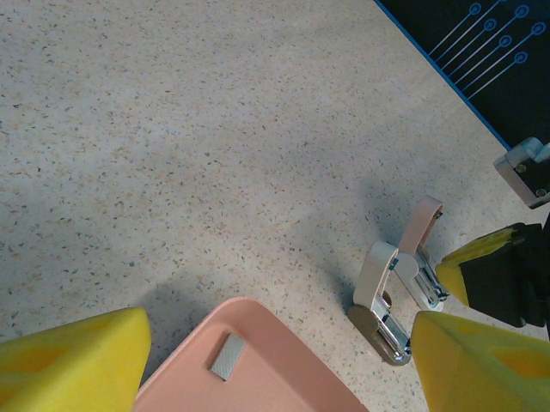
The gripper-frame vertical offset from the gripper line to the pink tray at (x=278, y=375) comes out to 12.8cm down.
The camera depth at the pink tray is 22.0cm.
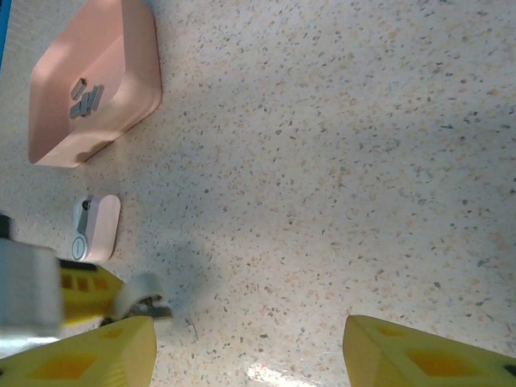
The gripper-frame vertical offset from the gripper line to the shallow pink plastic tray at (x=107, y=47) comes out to 7.0cm up.
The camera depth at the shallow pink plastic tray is 36.8cm.
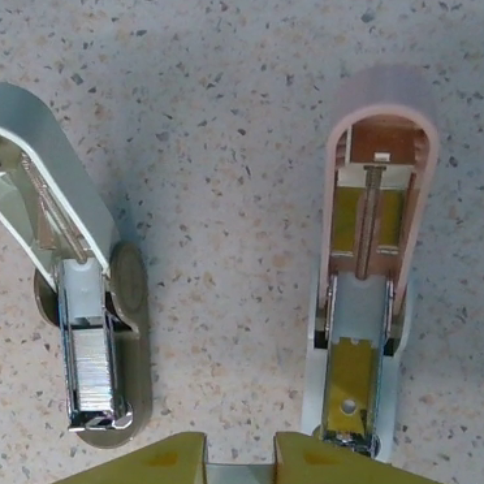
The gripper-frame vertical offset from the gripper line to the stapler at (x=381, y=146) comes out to 5.0cm up.
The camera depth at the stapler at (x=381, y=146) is 10.0cm.
